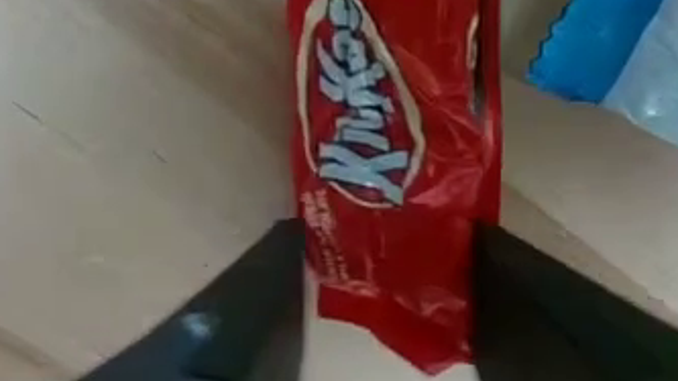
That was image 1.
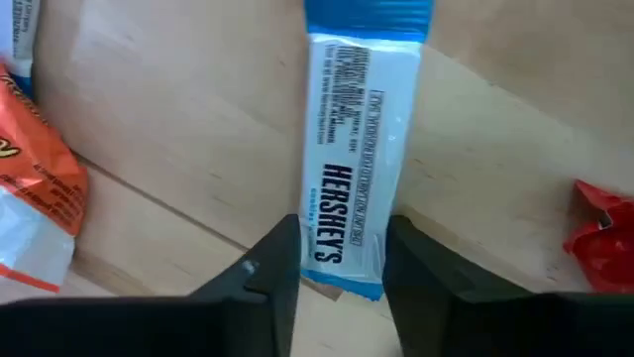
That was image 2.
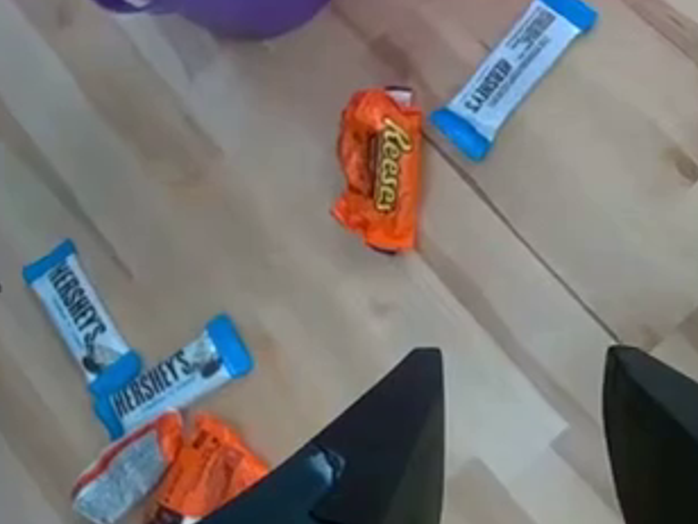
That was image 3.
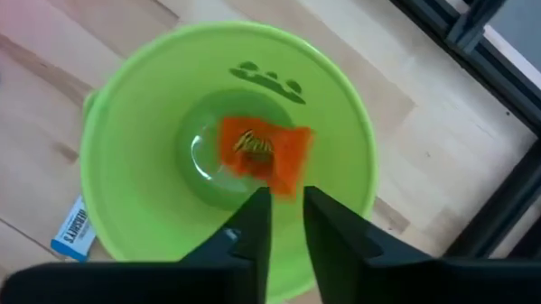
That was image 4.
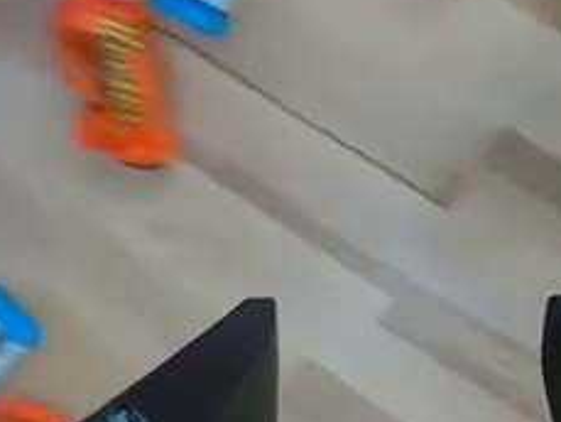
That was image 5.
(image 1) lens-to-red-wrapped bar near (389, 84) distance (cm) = 9
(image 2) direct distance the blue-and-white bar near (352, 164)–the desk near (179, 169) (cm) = 6
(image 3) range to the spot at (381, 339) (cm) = 38
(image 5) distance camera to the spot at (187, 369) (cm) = 8
